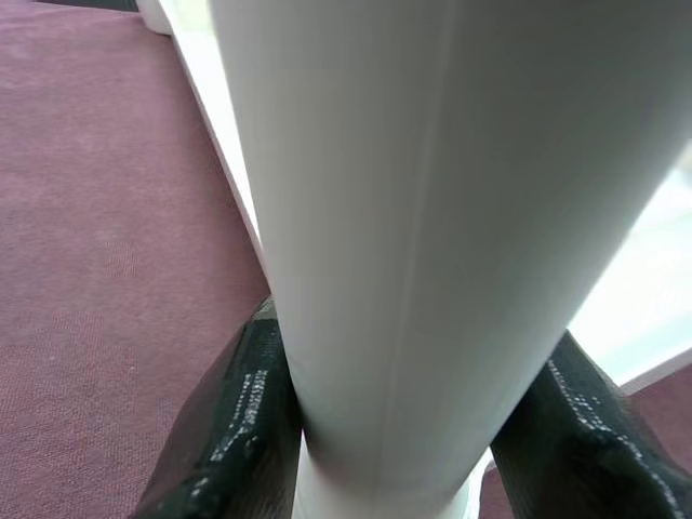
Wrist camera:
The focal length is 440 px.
Input: How far apart, point to point, are pixel (39, 117) and pixel (45, 377), in centimeters?
Output: 23.2
Input: How far is pixel (24, 269) from where the picture was taken, in centimeters?
Output: 22.9
Input: What is the Euclidean distance between pixel (199, 347) and pixel (403, 455), in centimeters?
Output: 16.9
Input: Which sits in front relative to the camera, pixel (243, 304) or pixel (39, 117)?
Output: pixel (243, 304)
Input: Depth of pixel (396, 465) from the viewer, in centimeters?
Output: 6.4
Input: Determine the distance from pixel (396, 465) to pixel (24, 269). I need it in centimeters.
Output: 24.3
